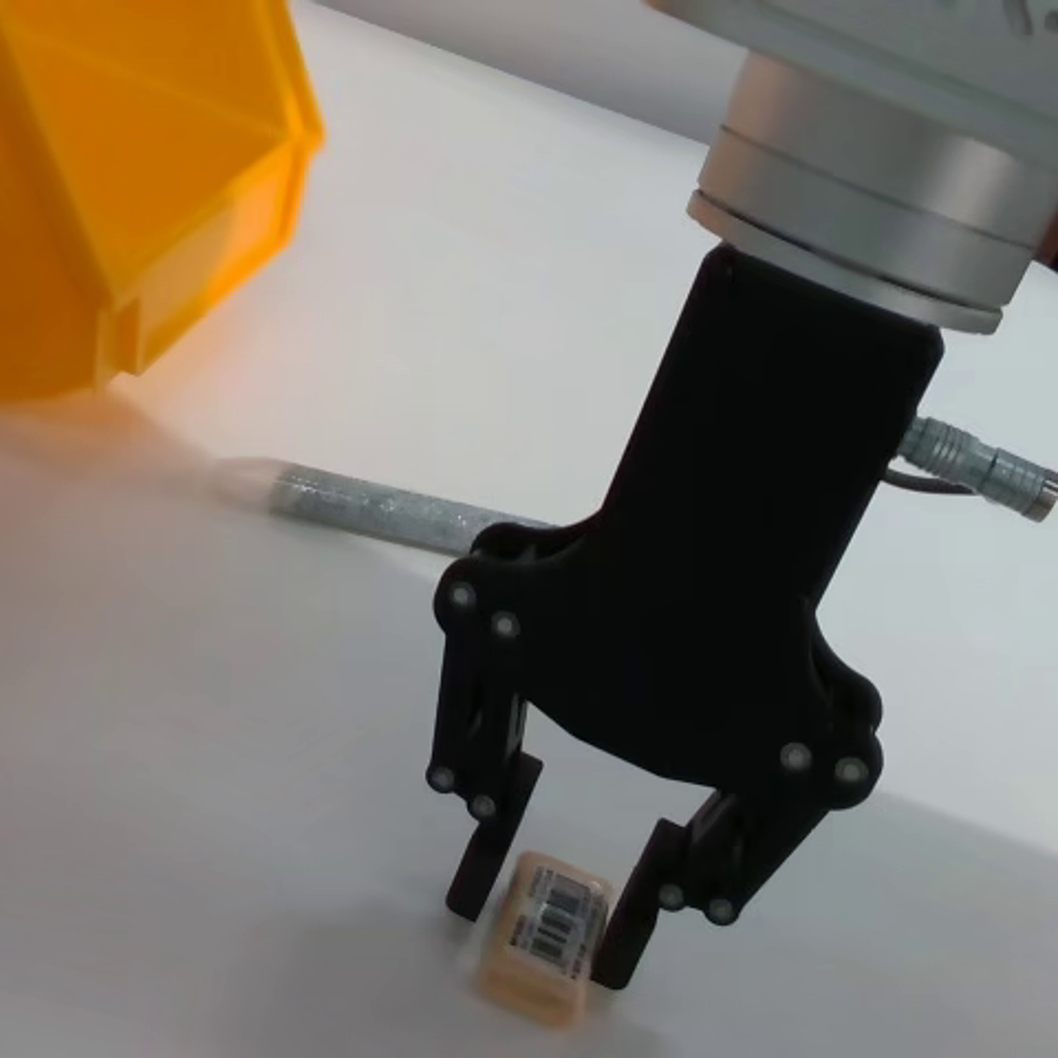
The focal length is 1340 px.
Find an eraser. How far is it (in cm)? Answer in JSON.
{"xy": [547, 937], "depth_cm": 28.3}
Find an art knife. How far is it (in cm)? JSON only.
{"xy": [378, 503], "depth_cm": 37.7}
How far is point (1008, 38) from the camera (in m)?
0.168
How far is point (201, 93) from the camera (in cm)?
42.8
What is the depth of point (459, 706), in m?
0.248
